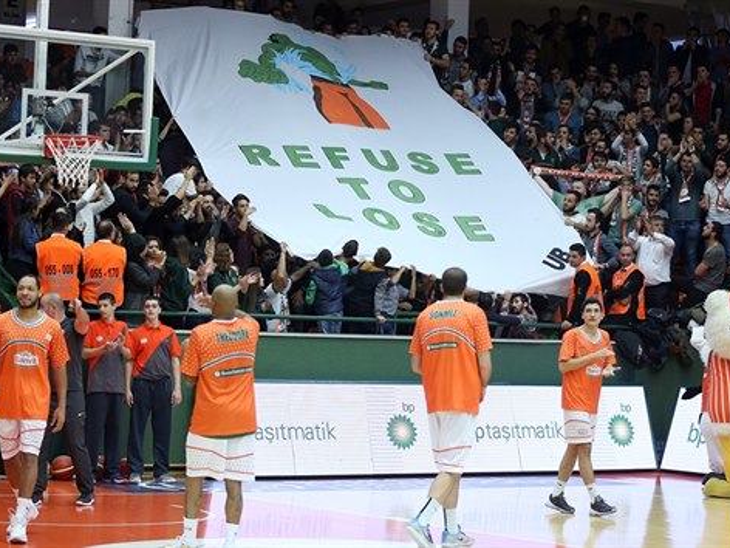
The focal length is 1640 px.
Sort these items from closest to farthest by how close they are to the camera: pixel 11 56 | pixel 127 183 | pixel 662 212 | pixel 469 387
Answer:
pixel 469 387 → pixel 11 56 → pixel 127 183 → pixel 662 212

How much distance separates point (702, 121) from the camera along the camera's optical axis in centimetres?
2678

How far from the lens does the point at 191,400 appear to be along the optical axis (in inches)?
771

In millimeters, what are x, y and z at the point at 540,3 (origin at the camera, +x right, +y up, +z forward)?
(3535, 5436, 33002)

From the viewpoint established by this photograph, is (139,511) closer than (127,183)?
Yes

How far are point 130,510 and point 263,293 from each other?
17.2 ft

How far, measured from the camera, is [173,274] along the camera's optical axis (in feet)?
62.7

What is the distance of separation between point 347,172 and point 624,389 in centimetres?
482

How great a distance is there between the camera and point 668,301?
23298 millimetres

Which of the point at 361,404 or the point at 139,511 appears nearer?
the point at 139,511

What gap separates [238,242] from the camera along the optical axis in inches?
807

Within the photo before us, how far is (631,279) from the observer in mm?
21983

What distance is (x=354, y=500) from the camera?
675 inches

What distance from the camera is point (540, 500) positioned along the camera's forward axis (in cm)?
1778

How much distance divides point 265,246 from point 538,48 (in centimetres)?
842

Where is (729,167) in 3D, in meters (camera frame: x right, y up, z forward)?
(5.38, 1.57, 24.15)

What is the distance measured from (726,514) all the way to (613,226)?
22.6 ft

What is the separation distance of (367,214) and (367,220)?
0.19 meters

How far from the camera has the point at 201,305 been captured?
19.5 metres

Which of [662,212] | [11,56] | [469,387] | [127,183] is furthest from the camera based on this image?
[662,212]

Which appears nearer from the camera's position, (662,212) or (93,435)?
(93,435)

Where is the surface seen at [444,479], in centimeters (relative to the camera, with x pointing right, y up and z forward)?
(63, -163, 1302)

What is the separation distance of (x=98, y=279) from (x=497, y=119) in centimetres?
861
